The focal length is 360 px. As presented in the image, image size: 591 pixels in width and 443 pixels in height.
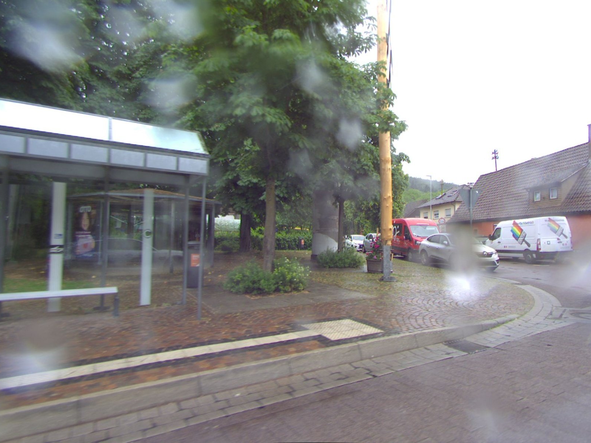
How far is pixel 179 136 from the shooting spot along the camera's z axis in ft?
20.2

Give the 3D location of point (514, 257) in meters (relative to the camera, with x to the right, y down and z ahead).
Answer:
(13.25, 2.10, 21.20)

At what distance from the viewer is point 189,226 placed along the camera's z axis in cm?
1652

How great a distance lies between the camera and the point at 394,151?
15.2m

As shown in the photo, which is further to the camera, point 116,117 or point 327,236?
point 327,236

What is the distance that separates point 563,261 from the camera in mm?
18036

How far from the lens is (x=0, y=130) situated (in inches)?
188

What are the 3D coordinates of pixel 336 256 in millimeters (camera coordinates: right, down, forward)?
(1635, 1348, 14359)

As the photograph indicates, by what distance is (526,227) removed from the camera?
63.9 ft

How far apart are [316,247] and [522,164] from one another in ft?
77.9

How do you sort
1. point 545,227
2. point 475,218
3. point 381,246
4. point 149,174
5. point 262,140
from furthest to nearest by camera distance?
point 475,218 → point 545,227 → point 381,246 → point 262,140 → point 149,174

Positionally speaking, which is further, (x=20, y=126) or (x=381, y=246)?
(x=381, y=246)

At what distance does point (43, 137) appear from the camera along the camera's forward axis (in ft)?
16.1

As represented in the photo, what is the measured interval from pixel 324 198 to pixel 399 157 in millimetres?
4060

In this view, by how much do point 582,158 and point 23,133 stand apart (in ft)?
98.8

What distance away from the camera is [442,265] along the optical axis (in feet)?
51.9

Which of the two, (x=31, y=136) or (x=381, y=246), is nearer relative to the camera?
(x=31, y=136)

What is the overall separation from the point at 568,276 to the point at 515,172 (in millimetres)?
22361

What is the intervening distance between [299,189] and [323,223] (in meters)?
3.00

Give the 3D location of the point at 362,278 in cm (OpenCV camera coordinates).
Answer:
(194, 157, 1041)

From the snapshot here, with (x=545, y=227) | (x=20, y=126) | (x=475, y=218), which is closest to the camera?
(x=20, y=126)

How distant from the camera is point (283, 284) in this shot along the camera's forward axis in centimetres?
844

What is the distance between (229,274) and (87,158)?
13.7 feet
